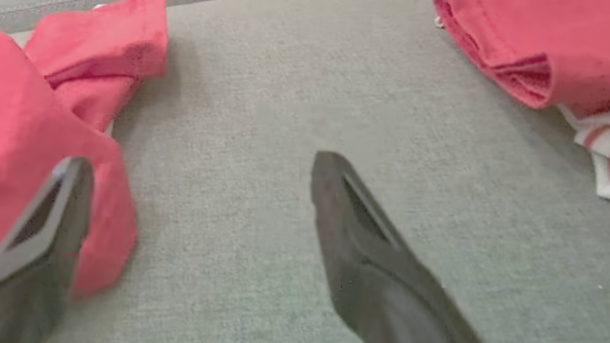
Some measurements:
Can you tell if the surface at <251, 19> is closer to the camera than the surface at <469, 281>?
Nope
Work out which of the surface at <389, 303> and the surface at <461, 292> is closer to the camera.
surface at <389, 303>
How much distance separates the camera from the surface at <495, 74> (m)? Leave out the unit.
0.263
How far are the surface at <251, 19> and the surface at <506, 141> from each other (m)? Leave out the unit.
0.191
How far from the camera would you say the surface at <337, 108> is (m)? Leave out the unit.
0.264
